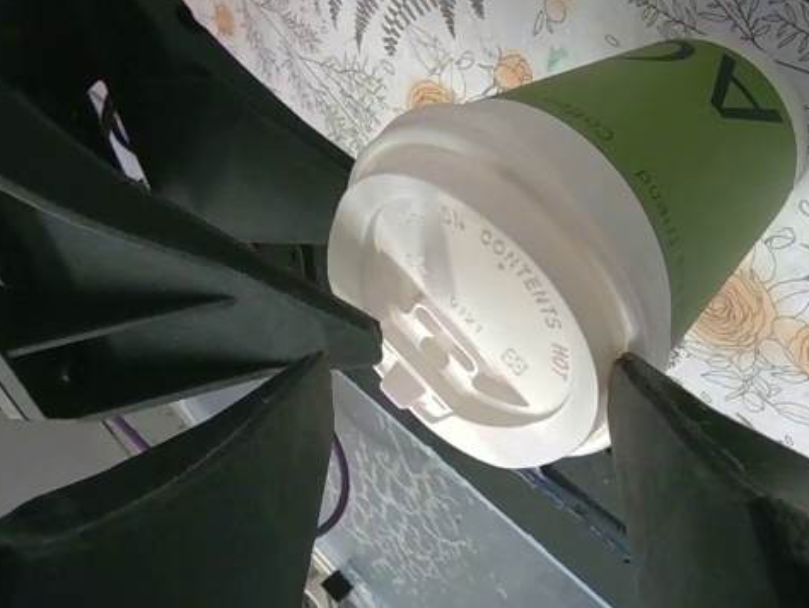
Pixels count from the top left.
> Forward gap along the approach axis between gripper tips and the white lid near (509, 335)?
0.007 m.
